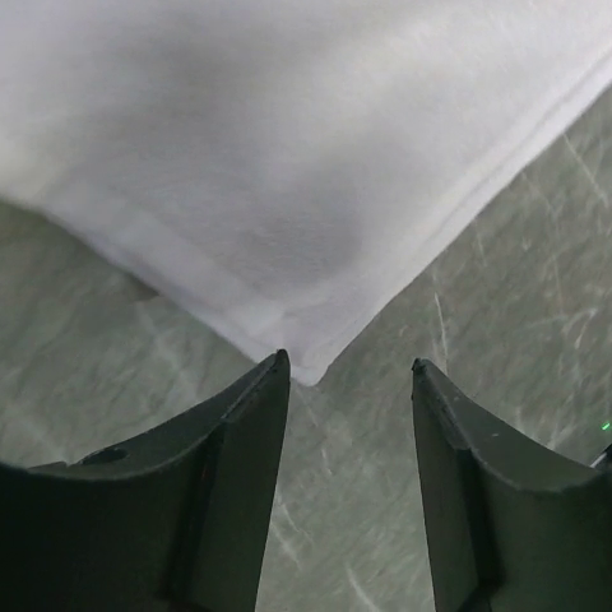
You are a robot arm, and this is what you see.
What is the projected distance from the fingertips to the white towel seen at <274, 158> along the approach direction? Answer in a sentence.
Counting only the direction the gripper points, the white towel seen at <274, 158> is ahead of the jaw tips by 0.06 m.
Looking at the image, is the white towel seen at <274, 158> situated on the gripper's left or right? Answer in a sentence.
In the photo, the white towel seen at <274, 158> is found to the left of the gripper.
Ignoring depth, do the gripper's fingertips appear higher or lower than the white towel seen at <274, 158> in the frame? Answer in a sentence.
In the frame, the gripper's fingertips appear lower than the white towel seen at <274, 158>.
